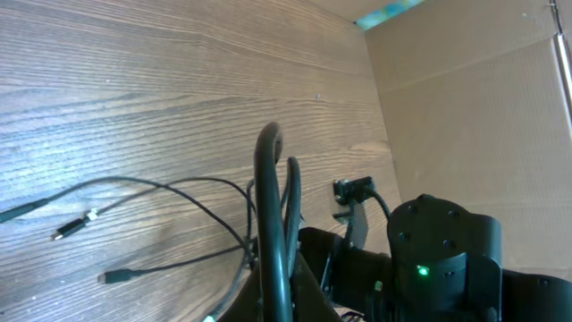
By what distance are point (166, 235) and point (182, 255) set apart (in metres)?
0.035

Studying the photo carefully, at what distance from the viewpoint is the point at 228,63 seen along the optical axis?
498 mm

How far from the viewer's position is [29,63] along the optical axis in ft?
0.974

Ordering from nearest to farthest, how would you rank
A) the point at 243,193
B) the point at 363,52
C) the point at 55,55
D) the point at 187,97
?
the point at 55,55 → the point at 187,97 → the point at 243,193 → the point at 363,52

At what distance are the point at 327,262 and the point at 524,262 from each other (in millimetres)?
789

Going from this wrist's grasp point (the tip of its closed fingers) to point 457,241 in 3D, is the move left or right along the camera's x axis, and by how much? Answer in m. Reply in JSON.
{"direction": "right", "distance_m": 0.112}

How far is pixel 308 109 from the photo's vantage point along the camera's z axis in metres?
0.647

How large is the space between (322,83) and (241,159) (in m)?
0.332

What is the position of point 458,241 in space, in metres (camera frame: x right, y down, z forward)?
(0.112, 0.052, 0.187)

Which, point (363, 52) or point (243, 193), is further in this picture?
point (363, 52)

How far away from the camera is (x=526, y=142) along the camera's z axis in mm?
721

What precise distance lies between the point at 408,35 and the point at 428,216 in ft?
2.675

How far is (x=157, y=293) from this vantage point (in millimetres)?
352

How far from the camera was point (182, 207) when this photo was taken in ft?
1.293

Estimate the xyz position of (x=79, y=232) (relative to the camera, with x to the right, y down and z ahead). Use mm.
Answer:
(-220, 75, 304)

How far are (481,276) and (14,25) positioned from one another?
18.49 inches

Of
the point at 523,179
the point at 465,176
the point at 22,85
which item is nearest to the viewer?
the point at 22,85

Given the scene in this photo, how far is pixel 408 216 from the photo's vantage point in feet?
0.693

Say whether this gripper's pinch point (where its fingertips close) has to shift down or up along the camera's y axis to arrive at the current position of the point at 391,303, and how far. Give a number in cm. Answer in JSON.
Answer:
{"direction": "down", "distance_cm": 8.7}

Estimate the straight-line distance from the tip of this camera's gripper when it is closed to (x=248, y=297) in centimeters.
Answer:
3.4

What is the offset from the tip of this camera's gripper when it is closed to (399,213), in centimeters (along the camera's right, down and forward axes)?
(8.4, 0.5, 11.9)

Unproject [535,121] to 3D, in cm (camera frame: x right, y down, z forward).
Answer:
(61.1, -9.8, 70.5)

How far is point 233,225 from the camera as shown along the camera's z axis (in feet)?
1.475

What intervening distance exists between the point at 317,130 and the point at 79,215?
18.69 inches

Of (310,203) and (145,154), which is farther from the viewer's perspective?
(310,203)

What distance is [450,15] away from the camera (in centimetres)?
78.1

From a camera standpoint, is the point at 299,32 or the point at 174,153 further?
the point at 299,32
